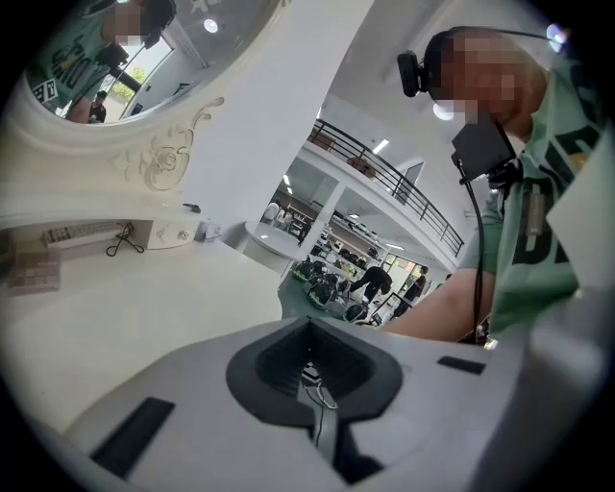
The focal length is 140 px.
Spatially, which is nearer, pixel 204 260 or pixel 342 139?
pixel 204 260

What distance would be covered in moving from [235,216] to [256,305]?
0.82 m

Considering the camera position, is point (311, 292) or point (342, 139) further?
point (342, 139)

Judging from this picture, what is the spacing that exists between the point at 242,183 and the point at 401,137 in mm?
5915

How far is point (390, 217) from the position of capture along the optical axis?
12.859ft

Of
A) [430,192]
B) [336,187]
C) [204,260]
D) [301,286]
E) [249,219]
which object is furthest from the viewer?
[430,192]

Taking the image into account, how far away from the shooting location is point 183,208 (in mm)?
314

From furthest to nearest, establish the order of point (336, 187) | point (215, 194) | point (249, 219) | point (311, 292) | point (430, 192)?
point (430, 192)
point (336, 187)
point (311, 292)
point (249, 219)
point (215, 194)

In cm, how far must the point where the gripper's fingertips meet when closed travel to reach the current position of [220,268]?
35.4

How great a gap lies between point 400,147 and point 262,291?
6249 mm

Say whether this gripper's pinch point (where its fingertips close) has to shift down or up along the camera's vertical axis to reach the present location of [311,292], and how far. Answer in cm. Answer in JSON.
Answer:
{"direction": "down", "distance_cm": 73.0}

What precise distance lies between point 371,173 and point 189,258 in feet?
15.93

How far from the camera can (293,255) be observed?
1.09 m

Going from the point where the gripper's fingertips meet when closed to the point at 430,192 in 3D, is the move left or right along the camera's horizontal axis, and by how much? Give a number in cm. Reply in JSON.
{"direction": "right", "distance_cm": 454.8}

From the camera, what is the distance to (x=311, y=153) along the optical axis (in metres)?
3.56

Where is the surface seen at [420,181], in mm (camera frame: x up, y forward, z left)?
(2306, 4199, -3995)

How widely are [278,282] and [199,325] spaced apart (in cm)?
31.5

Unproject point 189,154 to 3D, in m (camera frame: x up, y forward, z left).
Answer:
(0.262, 0.308, 0.338)

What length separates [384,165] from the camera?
401.2 centimetres

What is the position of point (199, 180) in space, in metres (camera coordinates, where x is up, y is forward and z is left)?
(0.230, 0.416, 0.381)

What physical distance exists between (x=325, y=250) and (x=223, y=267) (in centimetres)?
368.8

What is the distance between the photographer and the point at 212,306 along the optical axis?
0.23 m

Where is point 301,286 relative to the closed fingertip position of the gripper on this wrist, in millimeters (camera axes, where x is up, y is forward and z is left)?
(-765, 2716, 146)

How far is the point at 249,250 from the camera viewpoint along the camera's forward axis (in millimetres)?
1039

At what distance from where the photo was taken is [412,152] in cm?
409.1

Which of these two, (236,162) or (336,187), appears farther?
(336,187)

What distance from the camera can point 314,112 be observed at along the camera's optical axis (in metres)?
1.24
